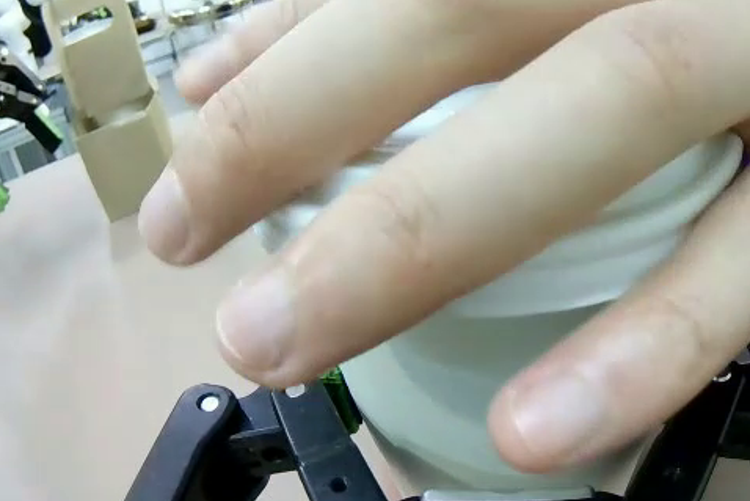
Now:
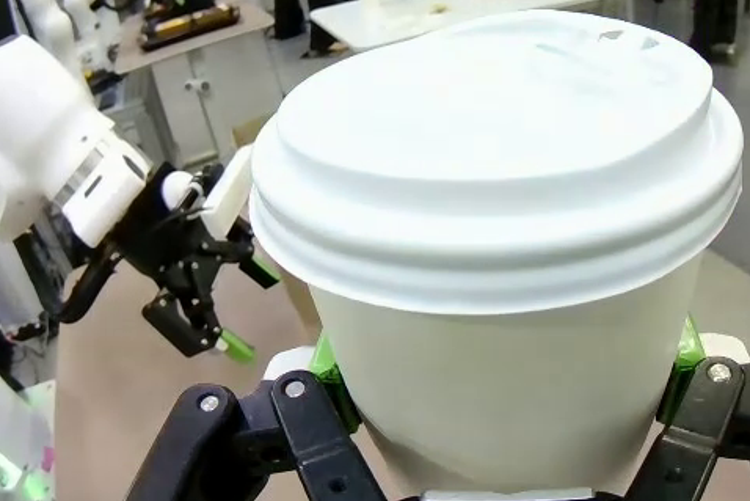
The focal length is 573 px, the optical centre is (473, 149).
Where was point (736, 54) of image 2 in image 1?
hidden
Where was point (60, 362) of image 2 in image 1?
out of view
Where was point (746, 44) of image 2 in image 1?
hidden
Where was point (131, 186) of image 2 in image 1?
out of view
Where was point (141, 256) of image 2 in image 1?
out of view
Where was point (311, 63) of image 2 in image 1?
hidden
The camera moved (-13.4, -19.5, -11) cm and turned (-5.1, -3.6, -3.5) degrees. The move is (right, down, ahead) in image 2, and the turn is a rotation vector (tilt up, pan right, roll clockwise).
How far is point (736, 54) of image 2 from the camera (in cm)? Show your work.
Same point in image 1: hidden, so can't triangulate
Estimated depth ≈ 365.0 cm
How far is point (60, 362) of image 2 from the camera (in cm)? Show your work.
Same point in image 1: out of view, so can't triangulate
Estimated depth ≈ 55.9 cm
